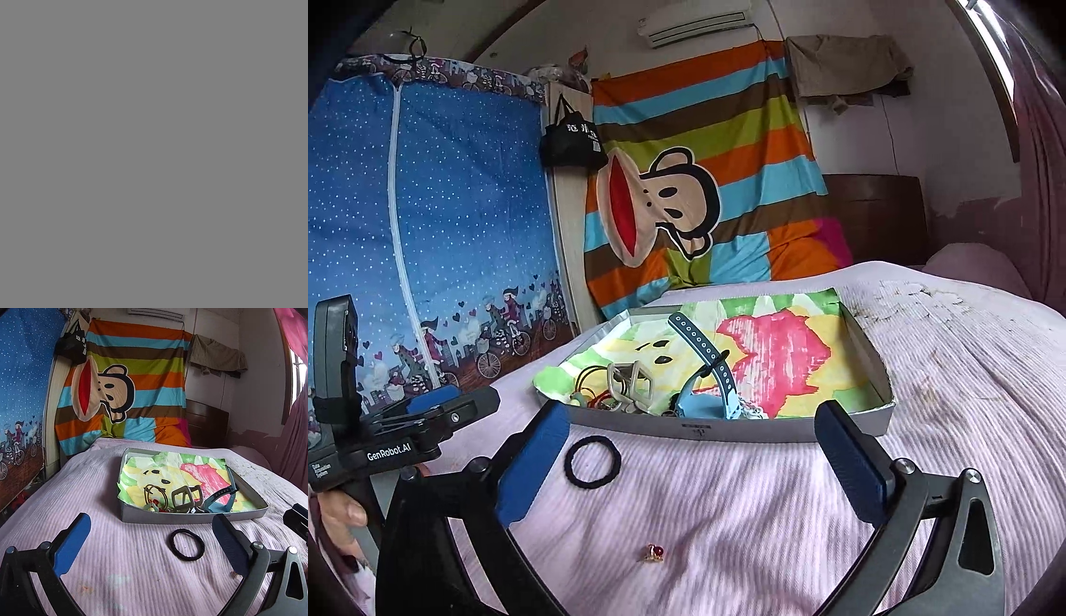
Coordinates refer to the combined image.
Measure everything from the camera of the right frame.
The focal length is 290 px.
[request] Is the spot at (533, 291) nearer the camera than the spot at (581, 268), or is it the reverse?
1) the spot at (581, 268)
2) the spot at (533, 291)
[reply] 2)
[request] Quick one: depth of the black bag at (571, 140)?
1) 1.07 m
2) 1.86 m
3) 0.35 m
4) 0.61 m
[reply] 1)
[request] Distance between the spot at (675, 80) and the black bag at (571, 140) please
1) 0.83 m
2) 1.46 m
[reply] 1)
